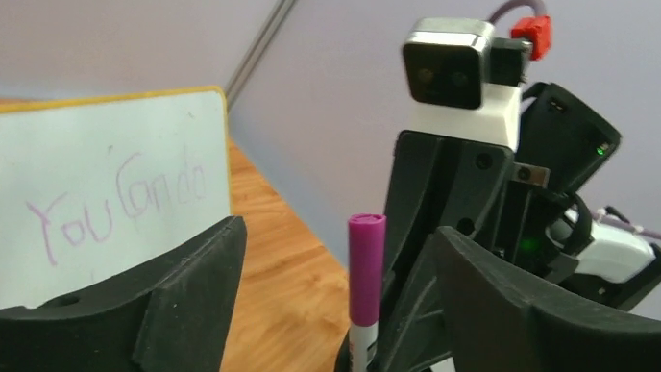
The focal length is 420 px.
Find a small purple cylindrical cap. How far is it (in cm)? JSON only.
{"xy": [367, 224], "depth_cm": 13.3}
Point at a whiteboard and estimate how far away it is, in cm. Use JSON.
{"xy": [87, 185], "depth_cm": 38.2}
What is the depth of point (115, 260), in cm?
42.1
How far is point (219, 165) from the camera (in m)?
0.587
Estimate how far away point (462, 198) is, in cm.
19.3
